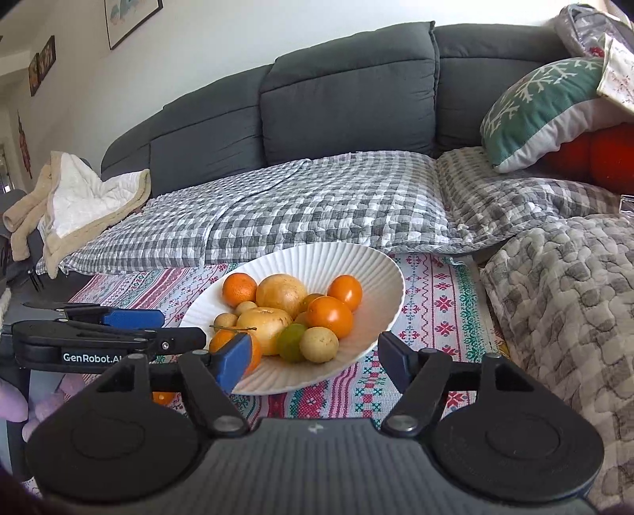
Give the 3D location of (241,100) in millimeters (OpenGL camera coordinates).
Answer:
(-267, 621, -934)

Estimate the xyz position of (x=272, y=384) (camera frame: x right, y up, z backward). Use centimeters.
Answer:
(-2.8, -7.6, -18.3)

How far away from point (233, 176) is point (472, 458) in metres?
0.967

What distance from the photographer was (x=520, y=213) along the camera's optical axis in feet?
0.826

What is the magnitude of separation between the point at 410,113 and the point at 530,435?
0.818m

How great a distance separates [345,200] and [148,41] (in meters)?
1.591

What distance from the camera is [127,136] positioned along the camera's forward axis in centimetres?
123.2

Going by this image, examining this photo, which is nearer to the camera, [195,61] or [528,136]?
[528,136]

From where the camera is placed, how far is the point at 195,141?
3.313 ft

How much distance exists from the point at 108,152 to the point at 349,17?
1.448m

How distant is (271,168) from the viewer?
0.849m

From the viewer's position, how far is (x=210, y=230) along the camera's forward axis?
47.0cm

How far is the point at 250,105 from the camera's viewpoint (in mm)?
929

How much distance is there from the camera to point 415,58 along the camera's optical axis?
627 mm

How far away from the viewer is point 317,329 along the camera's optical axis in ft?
0.647

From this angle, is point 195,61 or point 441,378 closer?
point 441,378

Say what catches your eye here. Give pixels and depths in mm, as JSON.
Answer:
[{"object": "beige-edged white blanket", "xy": [79, 197], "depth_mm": 1095}]

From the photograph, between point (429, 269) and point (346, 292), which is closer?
point (346, 292)
